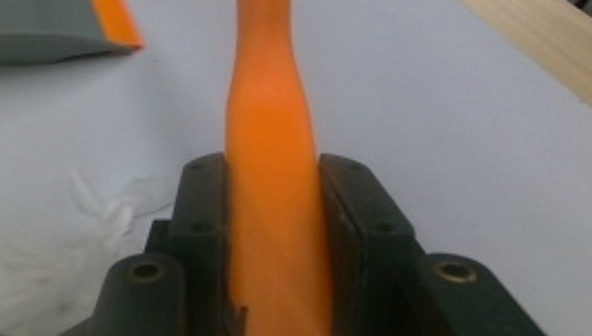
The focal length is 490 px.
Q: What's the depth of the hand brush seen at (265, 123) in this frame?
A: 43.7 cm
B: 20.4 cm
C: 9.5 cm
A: C
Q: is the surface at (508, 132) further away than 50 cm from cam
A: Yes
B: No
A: B
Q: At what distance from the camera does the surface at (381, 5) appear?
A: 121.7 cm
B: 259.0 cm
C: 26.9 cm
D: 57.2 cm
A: C
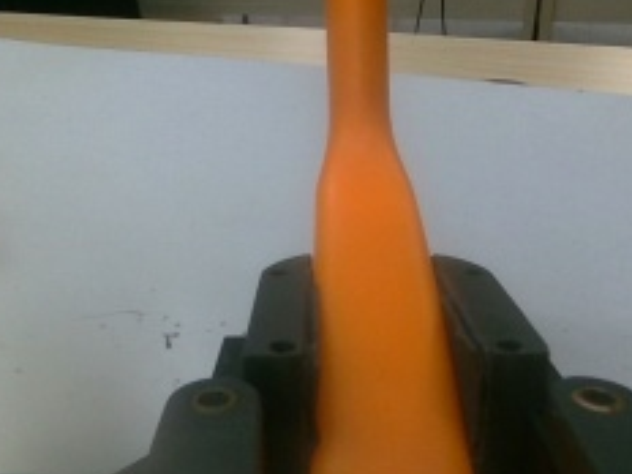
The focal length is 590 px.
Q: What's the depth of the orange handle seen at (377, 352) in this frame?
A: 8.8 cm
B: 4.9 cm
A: A
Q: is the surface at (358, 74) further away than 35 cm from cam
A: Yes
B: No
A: B
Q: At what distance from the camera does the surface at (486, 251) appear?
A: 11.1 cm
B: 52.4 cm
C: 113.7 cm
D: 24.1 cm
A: D
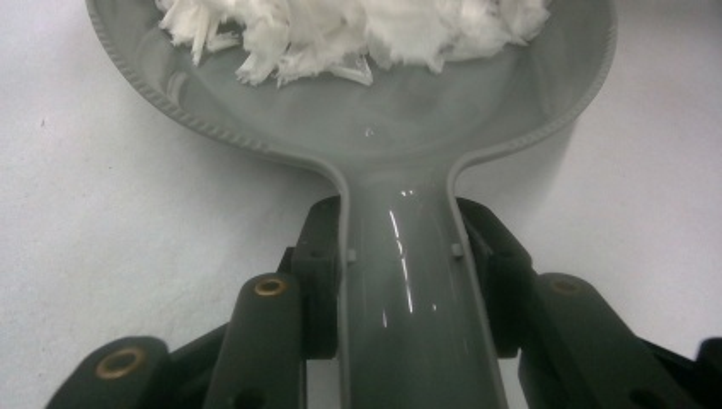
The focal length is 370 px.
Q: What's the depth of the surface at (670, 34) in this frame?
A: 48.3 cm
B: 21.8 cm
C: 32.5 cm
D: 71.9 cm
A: B
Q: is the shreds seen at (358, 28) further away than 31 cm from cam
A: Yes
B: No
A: B
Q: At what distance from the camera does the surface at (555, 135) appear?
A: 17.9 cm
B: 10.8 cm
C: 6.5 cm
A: A
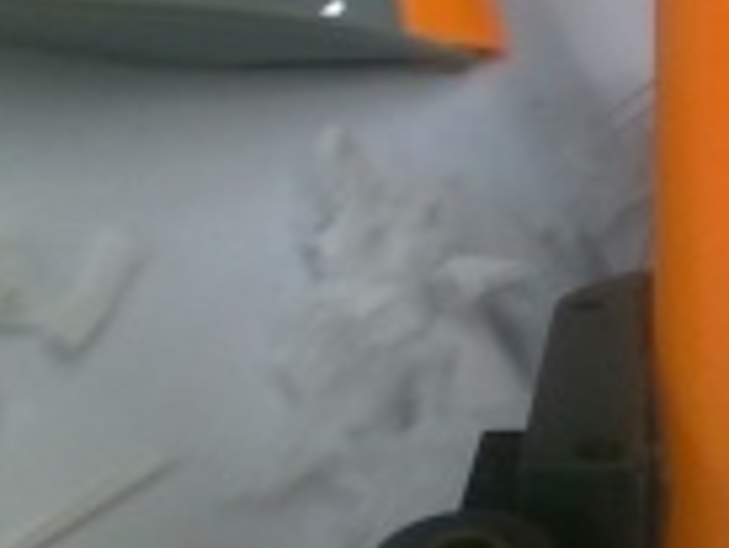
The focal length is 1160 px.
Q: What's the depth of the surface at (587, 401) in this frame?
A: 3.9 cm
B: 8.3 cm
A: B
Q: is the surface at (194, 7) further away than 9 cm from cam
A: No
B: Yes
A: B
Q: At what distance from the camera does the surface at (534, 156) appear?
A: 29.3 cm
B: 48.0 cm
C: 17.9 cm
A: C
